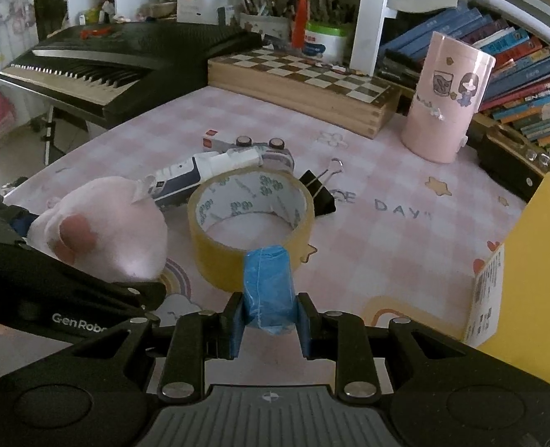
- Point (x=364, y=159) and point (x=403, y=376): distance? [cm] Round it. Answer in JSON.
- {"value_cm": 31}
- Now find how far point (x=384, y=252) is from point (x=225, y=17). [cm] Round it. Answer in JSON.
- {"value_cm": 73}
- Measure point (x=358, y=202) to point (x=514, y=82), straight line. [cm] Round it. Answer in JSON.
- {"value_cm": 44}
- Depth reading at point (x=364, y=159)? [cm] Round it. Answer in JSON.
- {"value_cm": 35}
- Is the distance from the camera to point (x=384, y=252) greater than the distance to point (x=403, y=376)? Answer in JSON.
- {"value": true}
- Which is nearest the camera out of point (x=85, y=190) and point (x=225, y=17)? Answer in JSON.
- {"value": "point (x=85, y=190)"}
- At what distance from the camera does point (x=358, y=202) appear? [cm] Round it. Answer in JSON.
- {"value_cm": 29}
